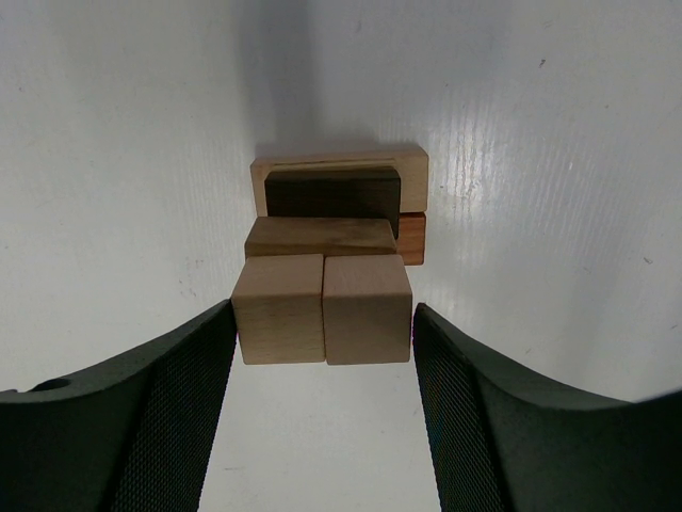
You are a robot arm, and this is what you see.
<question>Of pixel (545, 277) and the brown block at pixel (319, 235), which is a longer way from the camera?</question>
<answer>Pixel (545, 277) is deeper.</answer>
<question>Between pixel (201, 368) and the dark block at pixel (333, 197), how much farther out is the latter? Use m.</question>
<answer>Just about 0.069m.</answer>
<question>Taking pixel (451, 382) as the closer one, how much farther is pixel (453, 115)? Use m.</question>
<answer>About 0.110m.</answer>
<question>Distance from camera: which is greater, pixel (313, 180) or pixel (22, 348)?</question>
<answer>It's pixel (22, 348).</answer>
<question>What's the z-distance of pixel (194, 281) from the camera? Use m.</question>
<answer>Depth: 0.252m.</answer>
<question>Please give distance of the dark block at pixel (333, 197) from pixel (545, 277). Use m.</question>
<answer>Approximately 0.149m.</answer>
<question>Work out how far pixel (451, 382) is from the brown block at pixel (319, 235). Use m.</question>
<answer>Roughly 0.086m in a straight line.</answer>
